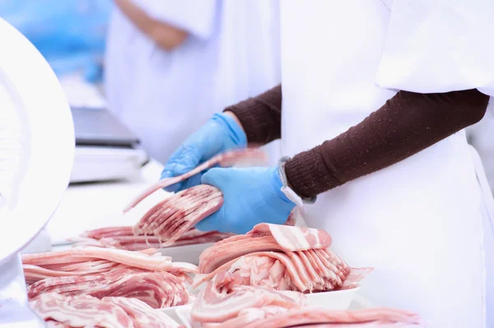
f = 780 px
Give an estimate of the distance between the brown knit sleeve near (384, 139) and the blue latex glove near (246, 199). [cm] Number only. 20.7
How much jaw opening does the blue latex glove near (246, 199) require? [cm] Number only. 8.2
